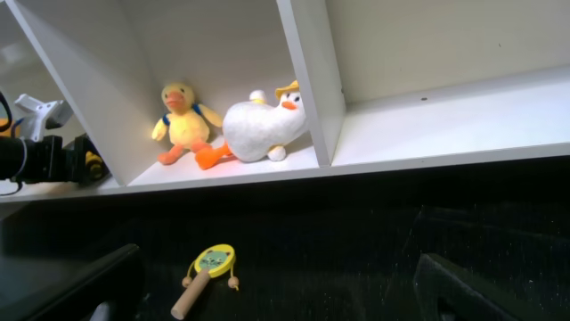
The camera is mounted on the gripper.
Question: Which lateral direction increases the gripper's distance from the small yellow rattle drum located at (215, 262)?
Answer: right

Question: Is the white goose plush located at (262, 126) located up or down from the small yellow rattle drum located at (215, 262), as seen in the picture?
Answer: up

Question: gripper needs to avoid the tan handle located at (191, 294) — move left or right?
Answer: right

